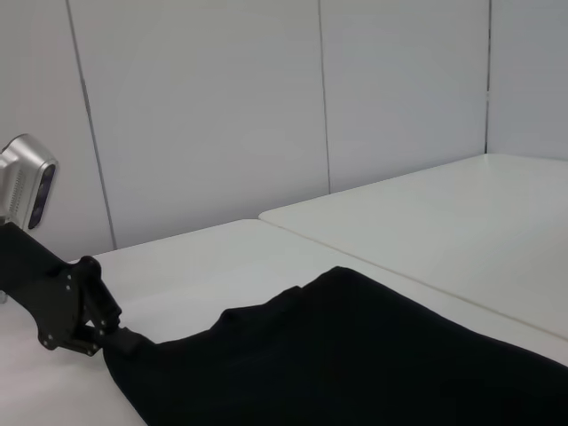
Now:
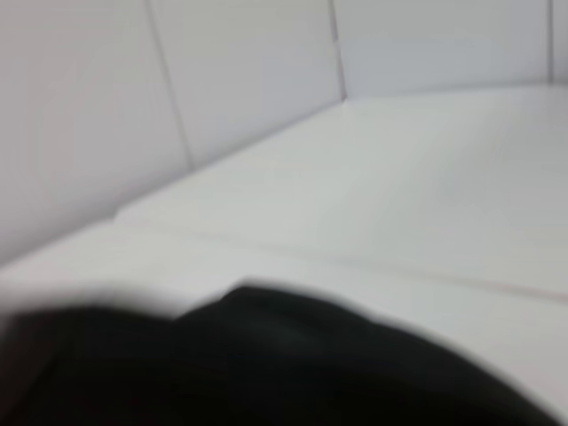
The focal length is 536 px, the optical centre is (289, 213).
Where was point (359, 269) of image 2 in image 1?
[474, 298]
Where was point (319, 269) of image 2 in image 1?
[437, 289]
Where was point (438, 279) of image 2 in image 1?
[548, 323]
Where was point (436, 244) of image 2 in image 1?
[554, 293]
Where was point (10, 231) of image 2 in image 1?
[180, 198]
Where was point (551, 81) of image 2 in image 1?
out of view
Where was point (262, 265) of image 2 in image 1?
[384, 274]
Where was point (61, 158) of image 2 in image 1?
[231, 146]
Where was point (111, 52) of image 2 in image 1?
[290, 64]
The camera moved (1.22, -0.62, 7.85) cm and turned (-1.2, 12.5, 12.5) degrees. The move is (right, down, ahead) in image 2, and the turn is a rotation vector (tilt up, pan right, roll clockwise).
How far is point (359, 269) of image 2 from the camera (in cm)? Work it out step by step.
Match in image 1: (474, 298)
Lens distortion: small
With the camera's turn undone = (474, 298) rotated by (1.2, -12.5, -12.5) degrees = (363, 255)
Disparity in y = 255 − 269 = -14 px
Pixels from centre = 255 − 213 = 42 px
Depth = (focal length × move down − pixels from centre × move ahead) ÷ disparity = (536 × (-0.62) − 42 × 7.85) ÷ (-14) = (-332.32 − 329.7) ÷ (-14) = -662.02 ÷ (-14) = 47.3 cm
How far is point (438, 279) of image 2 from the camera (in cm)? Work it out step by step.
Match in image 1: (548, 323)
Lens distortion: small
With the camera's turn undone = (548, 323) rotated by (1.2, -12.5, -12.5) degrees = (430, 262)
Disparity in y = 262 − 279 = -17 px
Pixels from centre = 262 − 213 = 49 px
Depth = (focal length × move down − pixels from centre × move ahead) ÷ disparity = (536 × (-0.62) − 49 × 7.85) ÷ (-17) = (-332.32 − 384.65) ÷ (-17) = -716.97 ÷ (-17) = 42.2 cm
